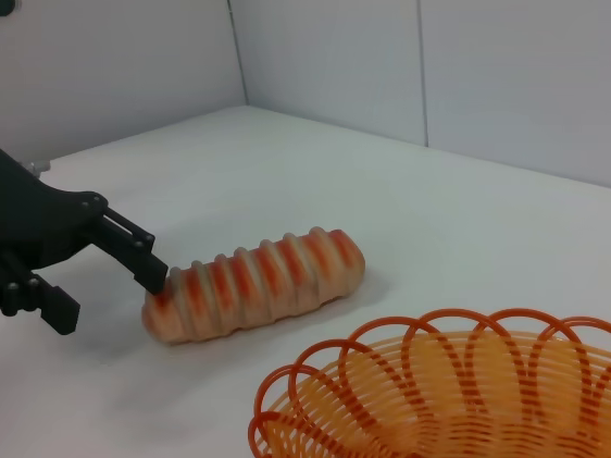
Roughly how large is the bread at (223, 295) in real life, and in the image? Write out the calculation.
Physical size ≈ 14.8 cm
Endpoints: (143, 320), (362, 254)
Apparent size = √((362 − 143)² + (320 − 254)²) = 229 px
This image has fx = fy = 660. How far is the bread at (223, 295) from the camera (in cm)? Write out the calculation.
Distance from the camera = focal length × physical size ÷ apparent size = 660 × 14.8 ÷ 229 = 42.7 cm
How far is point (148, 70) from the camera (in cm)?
95.9
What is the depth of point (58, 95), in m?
0.90
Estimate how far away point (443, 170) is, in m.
0.65
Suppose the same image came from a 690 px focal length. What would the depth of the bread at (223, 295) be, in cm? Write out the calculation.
Distance from the camera = focal length × physical size ÷ apparent size = 690 × 14.8 ÷ 229 = 44.6 cm
